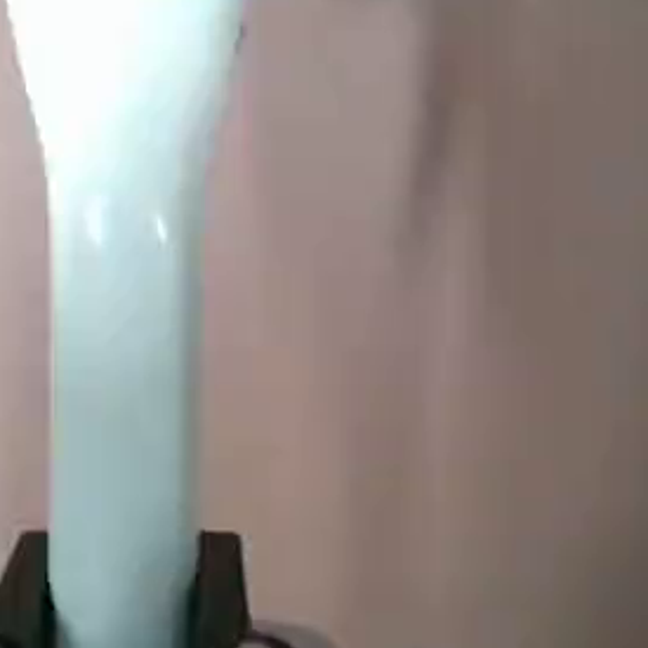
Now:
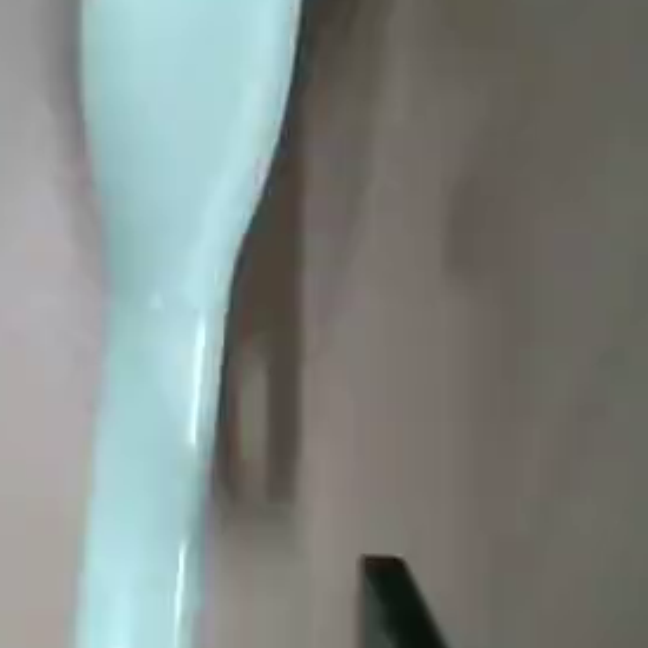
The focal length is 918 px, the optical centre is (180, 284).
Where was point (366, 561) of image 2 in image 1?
on the gripper
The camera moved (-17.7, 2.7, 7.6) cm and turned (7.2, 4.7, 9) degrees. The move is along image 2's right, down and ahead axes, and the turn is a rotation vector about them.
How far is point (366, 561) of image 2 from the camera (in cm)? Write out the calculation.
Same point in image 1: it moves with the camera, so can't triangulate
Estimated depth ~ 13.9 cm
